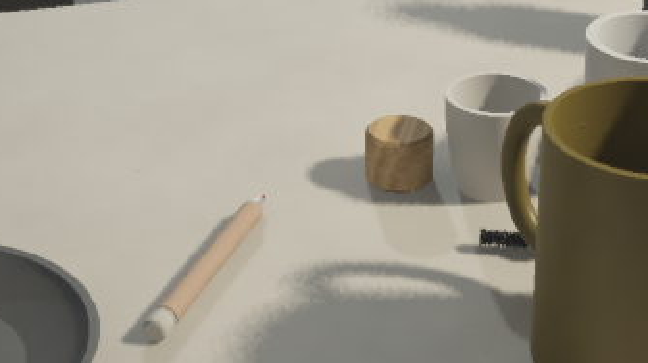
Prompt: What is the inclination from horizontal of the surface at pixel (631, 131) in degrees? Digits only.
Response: 90

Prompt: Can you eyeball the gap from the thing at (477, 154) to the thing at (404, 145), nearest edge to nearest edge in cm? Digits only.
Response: 0.6

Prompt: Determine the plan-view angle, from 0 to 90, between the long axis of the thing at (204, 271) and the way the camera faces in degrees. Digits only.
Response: 21

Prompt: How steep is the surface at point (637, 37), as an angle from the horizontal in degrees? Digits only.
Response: 89

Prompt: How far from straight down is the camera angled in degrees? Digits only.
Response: 61

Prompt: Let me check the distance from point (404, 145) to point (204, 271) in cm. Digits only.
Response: 11.5

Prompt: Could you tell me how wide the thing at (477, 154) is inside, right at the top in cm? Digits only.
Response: 4.0

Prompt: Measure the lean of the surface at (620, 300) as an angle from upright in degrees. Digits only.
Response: 0

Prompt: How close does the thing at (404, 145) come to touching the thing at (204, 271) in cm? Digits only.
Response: 5.0

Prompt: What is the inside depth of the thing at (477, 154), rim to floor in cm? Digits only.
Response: 4.1

